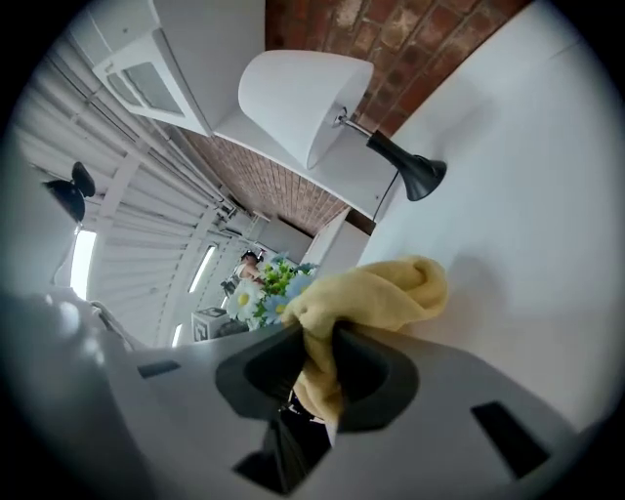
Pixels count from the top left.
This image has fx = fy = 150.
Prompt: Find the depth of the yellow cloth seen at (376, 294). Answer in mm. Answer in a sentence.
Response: Measured from the camera, the yellow cloth seen at (376, 294) is 95 mm away.

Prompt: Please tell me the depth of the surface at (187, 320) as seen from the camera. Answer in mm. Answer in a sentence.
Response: The z-distance from the camera to the surface at (187, 320) is 3128 mm.

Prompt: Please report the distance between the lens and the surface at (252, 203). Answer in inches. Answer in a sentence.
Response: The camera sees the surface at (252, 203) at a depth of 100.6 in.

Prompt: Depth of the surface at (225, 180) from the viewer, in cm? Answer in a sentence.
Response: The range from the camera to the surface at (225, 180) is 198.3 cm.

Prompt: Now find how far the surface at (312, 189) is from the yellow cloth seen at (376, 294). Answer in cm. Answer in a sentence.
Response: In the real scene, the yellow cloth seen at (376, 294) and the surface at (312, 189) are separated by 104.5 cm, point to point.

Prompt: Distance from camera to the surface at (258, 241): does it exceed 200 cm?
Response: Yes

